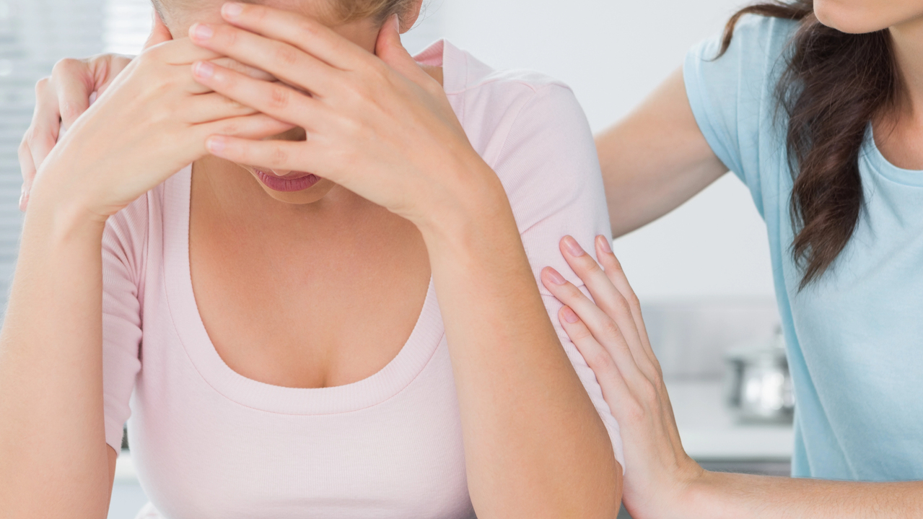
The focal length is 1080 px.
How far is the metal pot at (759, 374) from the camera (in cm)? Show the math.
Edges: (778, 325), (778, 423)
True span ≈ 18.0 cm
Span in pixels = 423 − 325 = 98 px
Distance = focal length × true span ÷ span in pixels = 1080 × 18.0 ÷ 98 = 198.4 cm
